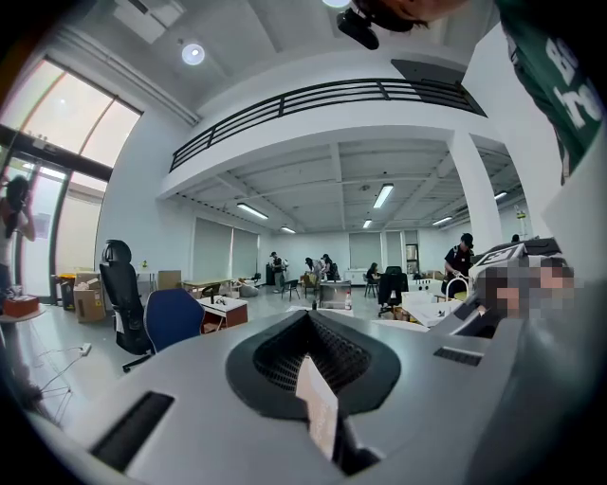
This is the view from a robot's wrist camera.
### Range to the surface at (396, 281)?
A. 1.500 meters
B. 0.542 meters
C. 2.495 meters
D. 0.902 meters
C. 2.495 meters

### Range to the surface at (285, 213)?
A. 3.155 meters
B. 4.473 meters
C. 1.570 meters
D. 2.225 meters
B. 4.473 meters

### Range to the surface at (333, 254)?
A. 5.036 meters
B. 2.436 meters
A. 5.036 meters

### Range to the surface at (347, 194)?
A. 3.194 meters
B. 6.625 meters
A. 3.194 meters

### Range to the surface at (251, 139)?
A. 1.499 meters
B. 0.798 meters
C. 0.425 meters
A. 1.499 meters

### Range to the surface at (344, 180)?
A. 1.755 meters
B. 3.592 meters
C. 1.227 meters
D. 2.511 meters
D. 2.511 meters

